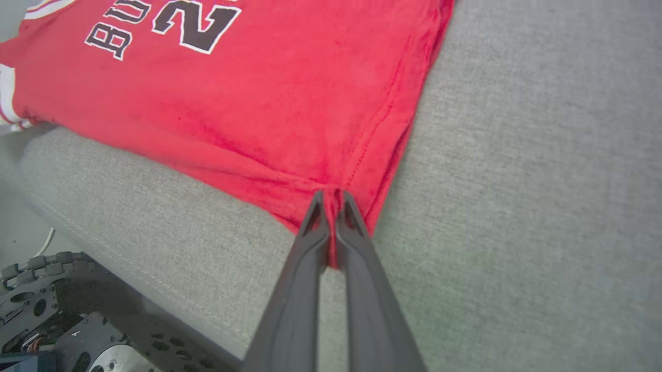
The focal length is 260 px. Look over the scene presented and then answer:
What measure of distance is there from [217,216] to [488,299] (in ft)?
0.464

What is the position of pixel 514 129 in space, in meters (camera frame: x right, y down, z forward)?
(0.094, -0.027, 0.125)

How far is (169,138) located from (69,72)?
0.151 meters

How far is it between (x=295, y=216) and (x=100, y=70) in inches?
8.52

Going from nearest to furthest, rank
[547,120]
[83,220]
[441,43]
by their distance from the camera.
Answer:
1. [547,120]
2. [441,43]
3. [83,220]

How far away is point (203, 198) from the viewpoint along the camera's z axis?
0.149 meters

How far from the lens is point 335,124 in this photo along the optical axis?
14.0cm

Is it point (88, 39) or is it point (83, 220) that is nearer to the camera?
point (83, 220)

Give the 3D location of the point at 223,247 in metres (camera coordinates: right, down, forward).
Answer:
(-0.060, 0.037, 0.142)

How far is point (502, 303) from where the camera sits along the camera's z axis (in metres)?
0.103

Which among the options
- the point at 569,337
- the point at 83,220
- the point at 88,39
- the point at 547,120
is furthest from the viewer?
the point at 88,39

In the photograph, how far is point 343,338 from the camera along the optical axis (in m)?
0.114

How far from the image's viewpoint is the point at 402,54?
0.480ft

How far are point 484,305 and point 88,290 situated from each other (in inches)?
22.13

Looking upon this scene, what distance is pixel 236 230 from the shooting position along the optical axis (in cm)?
14.1

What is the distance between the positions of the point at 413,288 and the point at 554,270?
60mm

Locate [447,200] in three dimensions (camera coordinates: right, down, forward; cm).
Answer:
(5.6, 0.8, 12.0)

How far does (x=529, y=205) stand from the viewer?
0.371 ft

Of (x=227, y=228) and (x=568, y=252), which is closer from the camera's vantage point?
(x=568, y=252)

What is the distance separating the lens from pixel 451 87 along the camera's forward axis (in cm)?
13.8

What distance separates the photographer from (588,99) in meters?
0.124

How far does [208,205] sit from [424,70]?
14.7 centimetres

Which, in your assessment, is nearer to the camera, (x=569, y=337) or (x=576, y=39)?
(x=569, y=337)
